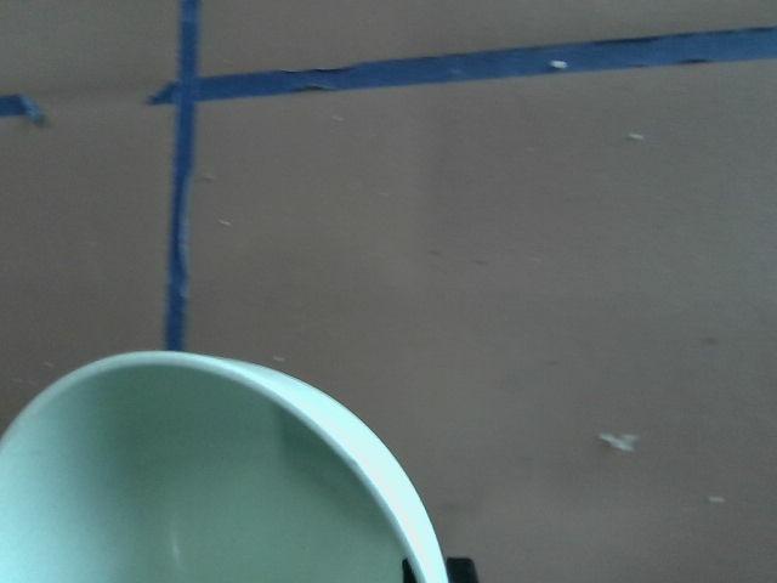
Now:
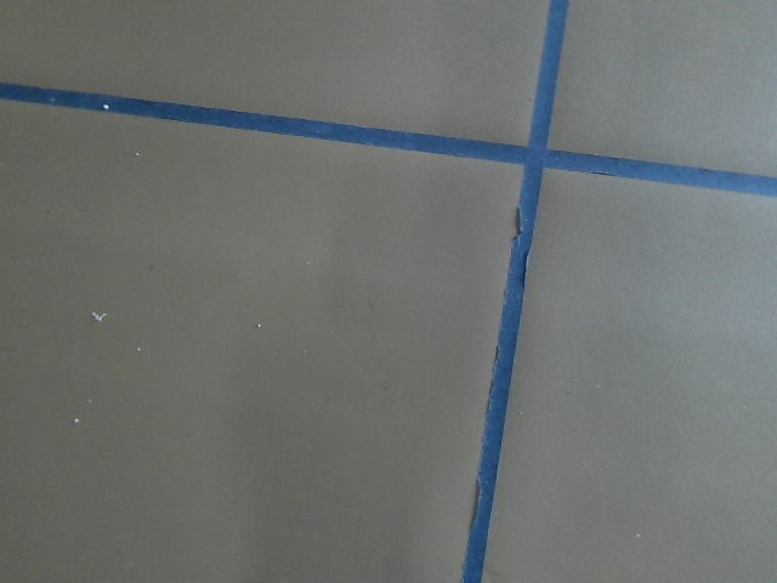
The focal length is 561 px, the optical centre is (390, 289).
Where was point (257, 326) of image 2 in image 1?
out of view
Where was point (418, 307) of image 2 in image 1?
out of view
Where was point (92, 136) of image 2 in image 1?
[541, 124]
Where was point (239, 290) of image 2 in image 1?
out of view
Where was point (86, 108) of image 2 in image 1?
[522, 80]
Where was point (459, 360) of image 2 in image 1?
out of view
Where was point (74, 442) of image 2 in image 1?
out of view
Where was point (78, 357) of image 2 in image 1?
[583, 512]
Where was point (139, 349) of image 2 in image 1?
[702, 491]
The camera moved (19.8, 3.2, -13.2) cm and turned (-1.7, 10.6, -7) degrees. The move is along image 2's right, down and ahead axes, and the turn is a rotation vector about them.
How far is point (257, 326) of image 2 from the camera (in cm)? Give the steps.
Same point in image 1: out of view, so can't triangulate
Depth by eye ≈ 31.6 cm
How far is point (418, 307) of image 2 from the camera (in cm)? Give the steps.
Same point in image 1: out of view, so can't triangulate
Depth by eye ≈ 30.8 cm
